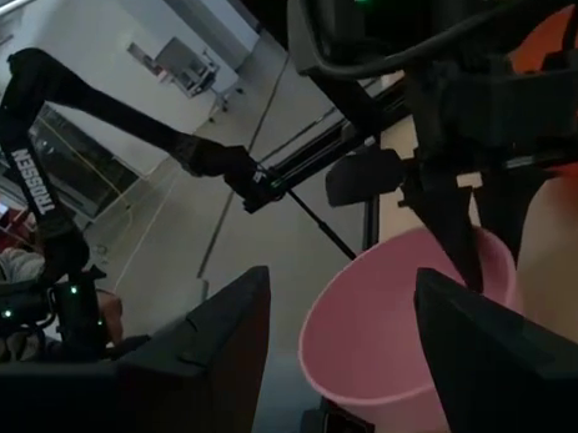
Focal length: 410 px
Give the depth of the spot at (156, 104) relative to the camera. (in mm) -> 5128 millimeters
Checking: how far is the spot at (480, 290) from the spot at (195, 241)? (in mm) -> 2822 millimeters
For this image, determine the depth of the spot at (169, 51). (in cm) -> 495.9 centimeters
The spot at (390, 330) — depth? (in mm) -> 295 millimeters
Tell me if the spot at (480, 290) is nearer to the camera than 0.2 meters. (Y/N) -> N
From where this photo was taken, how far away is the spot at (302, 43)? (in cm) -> 23.4 centimeters
